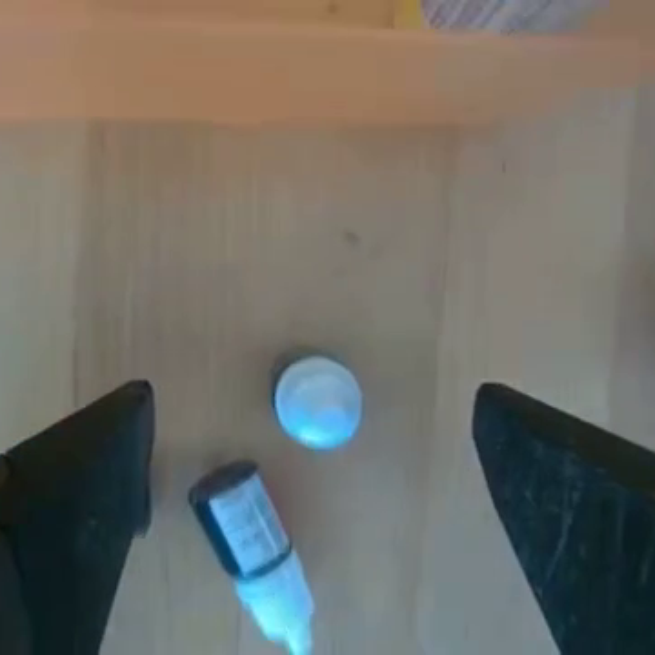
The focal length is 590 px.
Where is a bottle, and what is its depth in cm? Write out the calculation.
Position in the image: (230, 499)
Edge pixels: (232, 574), (291, 547)
Span in the image = √((291 - 232)² + (574 - 547)²) = 65 px
Real span ≈ 1.5 cm
Depth = focal length × real span / span in the image = 590 × 1.5 / 65 = 13.6 cm
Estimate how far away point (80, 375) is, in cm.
15.1
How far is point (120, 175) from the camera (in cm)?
14.9
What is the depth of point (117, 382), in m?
0.152
